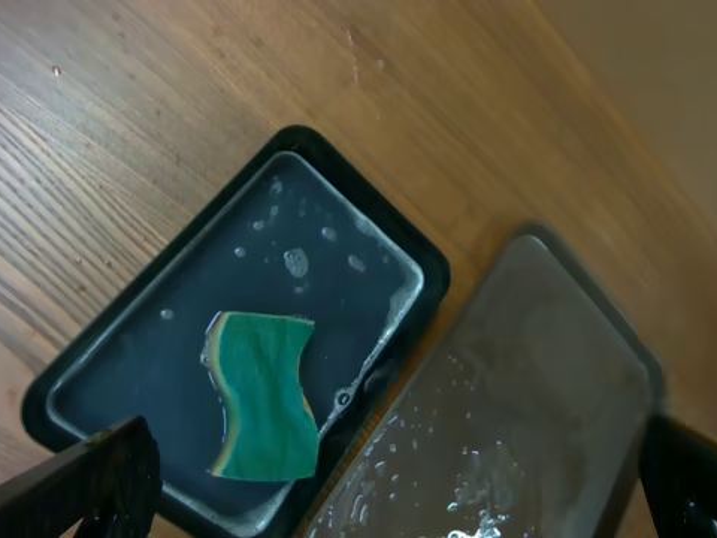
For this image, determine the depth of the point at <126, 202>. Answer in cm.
It's about 35.7 centimeters away.
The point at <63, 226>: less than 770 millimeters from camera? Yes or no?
Yes
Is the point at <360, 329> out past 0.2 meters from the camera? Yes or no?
Yes
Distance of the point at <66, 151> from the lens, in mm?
Approximately 347 millimeters.
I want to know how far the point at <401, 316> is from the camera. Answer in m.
Depth: 0.423 meters.
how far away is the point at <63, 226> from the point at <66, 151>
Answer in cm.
It comes to 5.2 centimeters.
